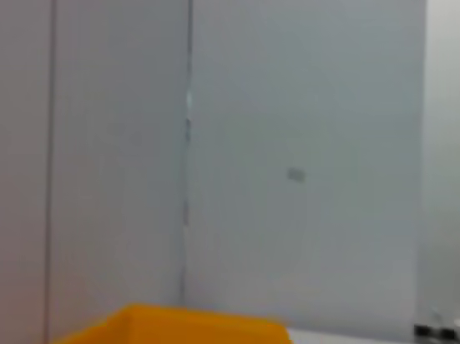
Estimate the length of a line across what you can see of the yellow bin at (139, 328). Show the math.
Actual size ~ 20.0 cm
Edges: (87, 329), (285, 329)
Size in pixels = 285 - 87 = 198 px
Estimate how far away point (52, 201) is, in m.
0.514
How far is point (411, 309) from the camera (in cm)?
82.3
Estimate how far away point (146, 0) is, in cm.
71.8
